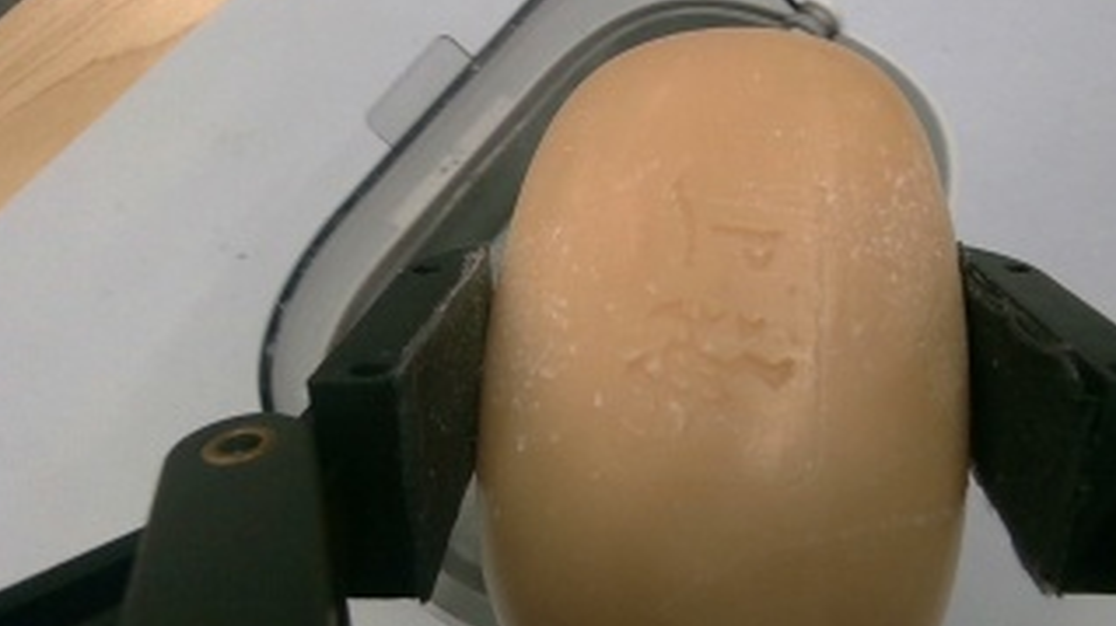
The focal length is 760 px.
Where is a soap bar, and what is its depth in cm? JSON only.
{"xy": [722, 414], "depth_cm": 7.7}
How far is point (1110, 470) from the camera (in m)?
0.073
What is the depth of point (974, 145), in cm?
19.2
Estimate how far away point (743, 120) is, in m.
0.089
